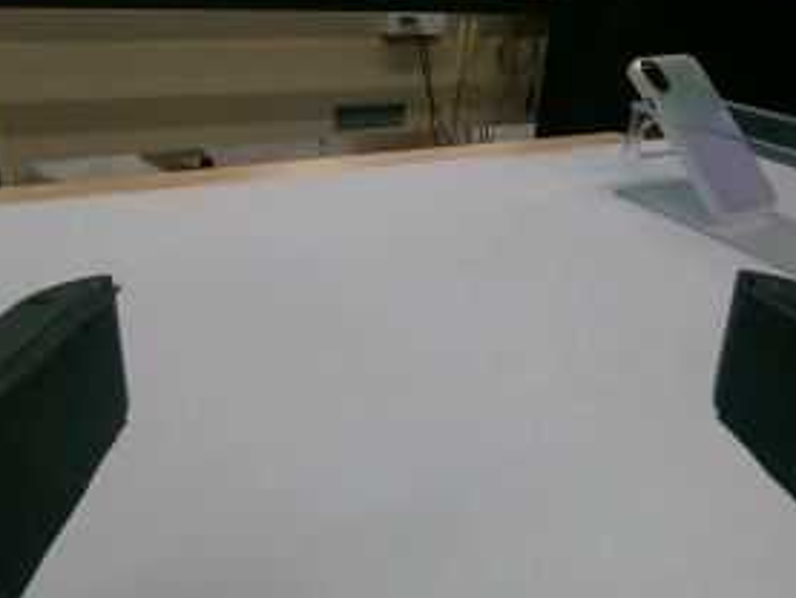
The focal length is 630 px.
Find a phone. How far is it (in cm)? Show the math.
Pixel: (668, 79)
Edge pixels: (657, 57), (752, 218)
Size in pixels = √((752 - 657)² + (218 - 57)²) = 187 px
Physical size ≈ 14.8 cm
Depth = focal length × physical size / size in pixels = 630 × 14.8 / 187 = 49.9 cm
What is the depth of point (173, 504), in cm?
20.4
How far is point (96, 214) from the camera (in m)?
0.412
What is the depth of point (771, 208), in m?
0.460
